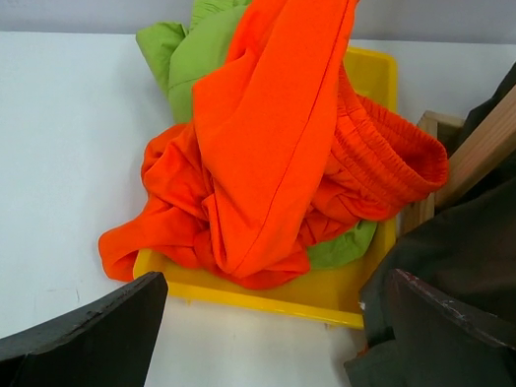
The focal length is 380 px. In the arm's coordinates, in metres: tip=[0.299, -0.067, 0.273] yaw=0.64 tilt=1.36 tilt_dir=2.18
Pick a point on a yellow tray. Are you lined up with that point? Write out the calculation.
Yellow tray: pixel (325, 295)
Where the gripper would land, going straight down: (244, 370)
Error right in the picture ≈ 0.085 m
Error up in the picture ≈ 0.077 m
Picture right, in the arm's axes = (cos(yaw), sin(yaw)) = (cos(0.64), sin(0.64)) = (0.802, 0.597)
Picture up, in the arm's axes = (-sin(yaw), cos(yaw)) = (-0.597, 0.802)
Move = error right × picture right + error up × picture up = 0.085 × (0.802, 0.597) + 0.077 × (-0.597, 0.802) = (0.022, 0.112) m
New position = tip + move = (0.299, -0.067) + (0.022, 0.112) = (0.321, 0.045) m
Distance to move = √(0.022² + 0.112²) = 0.114 m
Lined up (within 0.02 m)? 0.114 ≥ 0.02, so no
